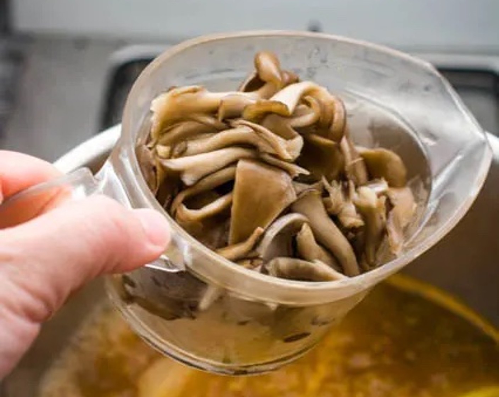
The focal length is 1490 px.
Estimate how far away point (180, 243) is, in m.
0.401
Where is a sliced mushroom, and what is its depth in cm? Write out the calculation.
Pixel: (183, 106)
Endpoints: (151, 118), (241, 93)
Size in pixels = sqrt((241 - 151)**2 + (118 - 93)**2) = 93 px
Physical size ~ 2.7 cm
Depth = focal length * physical size / size in pixels = 1490 * 2.7 / 93 = 43.3 cm
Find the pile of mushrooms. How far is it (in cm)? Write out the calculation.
Pixel: (277, 177)
Endpoints: (151, 119), (402, 237)
Size in pixels = sqrt((402 - 151)**2 + (237 - 119)**2) = 277 px
Physical size ~ 7.9 cm
Depth = focal length * physical size / size in pixels = 1490 * 7.9 / 277 = 42.5 cm
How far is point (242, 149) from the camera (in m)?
0.422
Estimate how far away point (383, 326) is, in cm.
55.1
